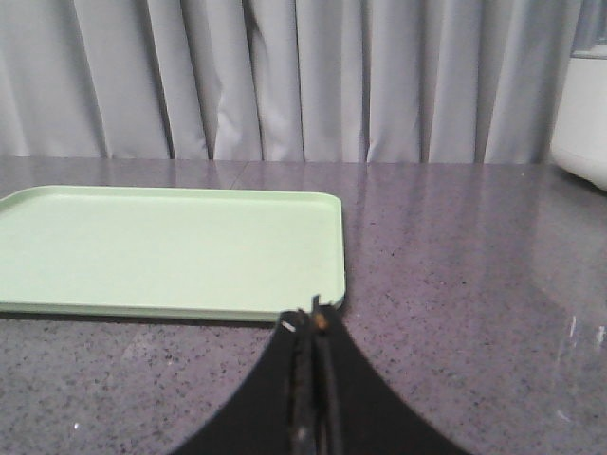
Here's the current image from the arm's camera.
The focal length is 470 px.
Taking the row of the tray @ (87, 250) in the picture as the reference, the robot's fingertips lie below it.
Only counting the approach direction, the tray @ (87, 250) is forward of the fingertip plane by 28.2cm.
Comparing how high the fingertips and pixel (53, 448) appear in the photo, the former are higher.
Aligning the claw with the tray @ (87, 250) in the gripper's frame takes 19.4cm left and 10.4cm down.
